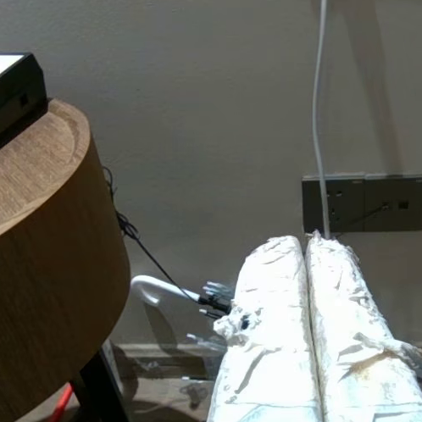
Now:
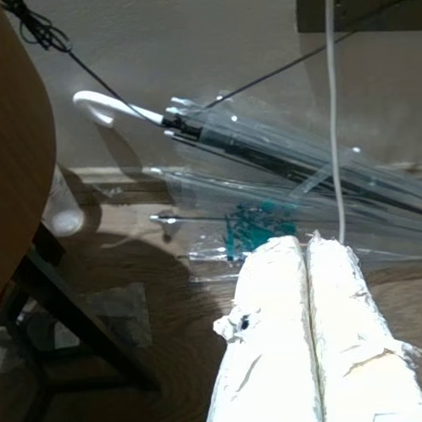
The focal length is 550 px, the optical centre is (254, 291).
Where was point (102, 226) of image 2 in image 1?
[138, 395]
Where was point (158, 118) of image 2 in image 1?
[196, 296]
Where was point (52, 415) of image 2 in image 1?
out of view
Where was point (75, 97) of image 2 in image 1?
[133, 281]
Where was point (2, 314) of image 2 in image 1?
out of view
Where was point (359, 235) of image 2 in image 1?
hidden
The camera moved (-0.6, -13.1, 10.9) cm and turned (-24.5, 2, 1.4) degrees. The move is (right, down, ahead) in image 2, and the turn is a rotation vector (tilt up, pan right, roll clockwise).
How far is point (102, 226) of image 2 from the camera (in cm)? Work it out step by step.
Same point in image 1: (138, 395)
Lens distortion: small
Without the rotation = (138, 395) rotated by (24.5, -2, -1.4) degrees = (116, 159)
Shift in y = 159 - 226 = -67 px
Pixels from centre = 159 - 291 = -132 px
Depth = (focal length · move down - pixels from centre · move ahead) / shift = (550 · (-13.1) - (-132) · 10.9) / (-67) = (-7205 - (-1438.8)) / (-67) = -5766.2 / (-67) = 86.1 cm
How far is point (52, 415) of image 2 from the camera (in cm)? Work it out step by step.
Same point in image 1: out of view, so can't triangulate
Depth by eye ≈ 73.2 cm
